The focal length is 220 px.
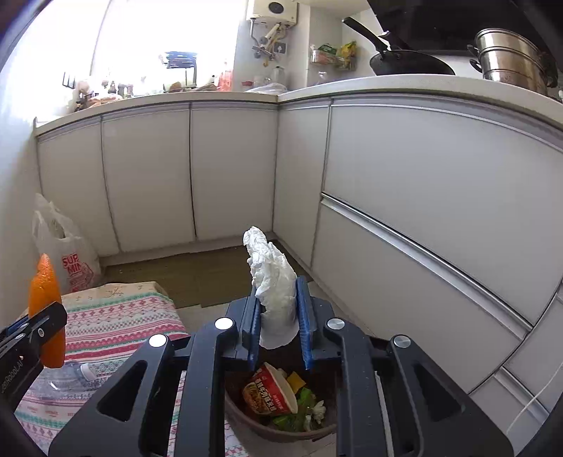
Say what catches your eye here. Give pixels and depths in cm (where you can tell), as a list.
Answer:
- crumpled white tissue (272, 277): 10.5 cm
- noodle cup (269, 390): 36.1 cm
- brown bin (281, 430)

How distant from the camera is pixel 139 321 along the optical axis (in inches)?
13.72

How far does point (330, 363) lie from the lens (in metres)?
0.065

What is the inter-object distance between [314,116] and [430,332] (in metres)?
0.737

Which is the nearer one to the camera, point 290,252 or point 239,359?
point 239,359

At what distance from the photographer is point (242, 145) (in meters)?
0.897

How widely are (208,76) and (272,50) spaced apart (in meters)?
0.519

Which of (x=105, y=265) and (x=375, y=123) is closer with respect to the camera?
(x=375, y=123)

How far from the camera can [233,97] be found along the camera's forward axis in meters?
0.770

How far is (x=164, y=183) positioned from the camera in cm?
81.2

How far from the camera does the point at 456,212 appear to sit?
31.2cm

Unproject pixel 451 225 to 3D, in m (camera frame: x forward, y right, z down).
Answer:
(0.328, 0.330, -0.008)

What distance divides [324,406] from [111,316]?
1.763 ft

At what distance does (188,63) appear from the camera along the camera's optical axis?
87.8 cm

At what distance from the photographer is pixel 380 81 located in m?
0.380

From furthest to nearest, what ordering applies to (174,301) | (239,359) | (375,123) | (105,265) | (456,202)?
(105,265)
(174,301)
(375,123)
(456,202)
(239,359)

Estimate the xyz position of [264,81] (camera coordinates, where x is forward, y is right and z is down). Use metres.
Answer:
(1.141, -0.107, -0.941)

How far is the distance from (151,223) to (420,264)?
100.2cm
